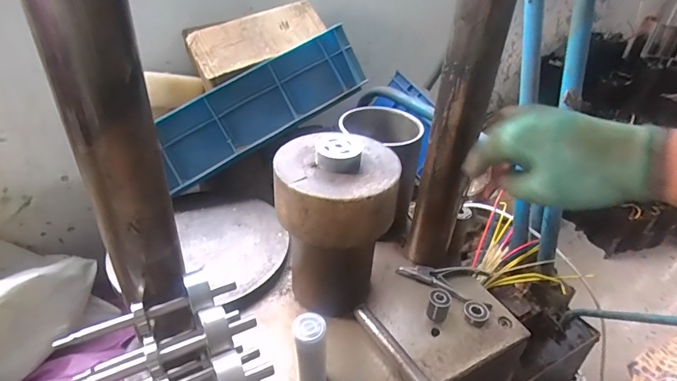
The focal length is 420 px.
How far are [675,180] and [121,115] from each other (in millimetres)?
422

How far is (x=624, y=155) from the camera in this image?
1.056 feet

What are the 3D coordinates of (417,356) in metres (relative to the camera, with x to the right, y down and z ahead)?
(0.100, 0.211, 0.539)

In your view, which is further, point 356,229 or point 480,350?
point 480,350

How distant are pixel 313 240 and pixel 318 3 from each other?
0.823 meters

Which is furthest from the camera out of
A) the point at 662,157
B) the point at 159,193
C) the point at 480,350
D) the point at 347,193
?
the point at 480,350

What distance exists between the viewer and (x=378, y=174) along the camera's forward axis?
47.8 centimetres

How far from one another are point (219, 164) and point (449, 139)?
39.6 cm

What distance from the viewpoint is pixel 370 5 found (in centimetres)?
108.9

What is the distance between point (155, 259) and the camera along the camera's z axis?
40.8 centimetres

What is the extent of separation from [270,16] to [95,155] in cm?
52.8

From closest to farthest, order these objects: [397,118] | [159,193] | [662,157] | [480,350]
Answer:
1. [662,157]
2. [159,193]
3. [480,350]
4. [397,118]

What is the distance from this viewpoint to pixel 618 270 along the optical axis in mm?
1301

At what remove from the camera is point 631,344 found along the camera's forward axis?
1.117 m

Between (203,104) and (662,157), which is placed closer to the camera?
(662,157)

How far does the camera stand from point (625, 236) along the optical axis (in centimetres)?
142.7

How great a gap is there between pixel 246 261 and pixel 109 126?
34.7cm

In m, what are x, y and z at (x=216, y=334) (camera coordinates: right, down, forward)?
(-0.108, 0.126, 0.373)

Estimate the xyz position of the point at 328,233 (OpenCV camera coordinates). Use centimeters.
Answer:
(-1.1, 4.7, 46.4)

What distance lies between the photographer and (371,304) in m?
0.604

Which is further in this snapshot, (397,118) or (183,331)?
(397,118)

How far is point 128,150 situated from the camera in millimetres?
334

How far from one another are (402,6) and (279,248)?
0.750 meters
